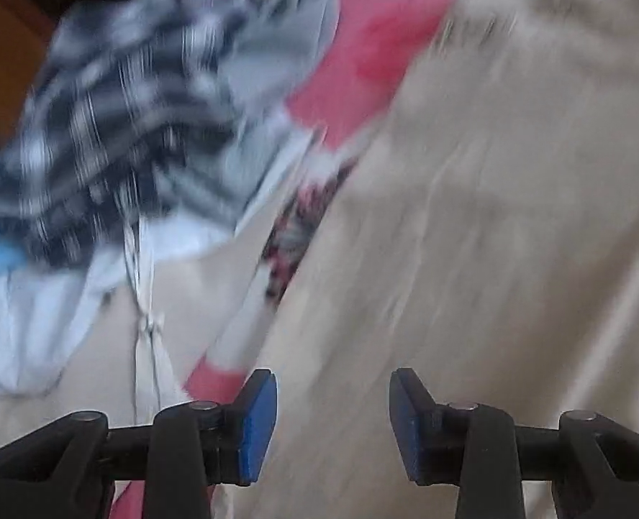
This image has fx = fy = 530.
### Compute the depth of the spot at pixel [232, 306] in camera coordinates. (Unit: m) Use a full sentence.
The spot at pixel [232, 306] lies at roughly 0.388 meters from the camera.

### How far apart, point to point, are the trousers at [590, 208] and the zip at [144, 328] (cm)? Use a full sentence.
Going straight from the trousers at [590, 208] to the zip at [144, 328] covers 29.8 centimeters.

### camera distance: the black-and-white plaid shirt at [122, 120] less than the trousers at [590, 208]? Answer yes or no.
No

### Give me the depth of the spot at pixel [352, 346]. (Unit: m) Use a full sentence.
Looking through the camera, the spot at pixel [352, 346] is about 0.292 meters away.

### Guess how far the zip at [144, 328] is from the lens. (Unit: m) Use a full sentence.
The range from the camera to the zip at [144, 328] is 0.370 meters.

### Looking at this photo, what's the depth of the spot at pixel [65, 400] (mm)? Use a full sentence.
The spot at pixel [65, 400] sits 351 millimeters from the camera.

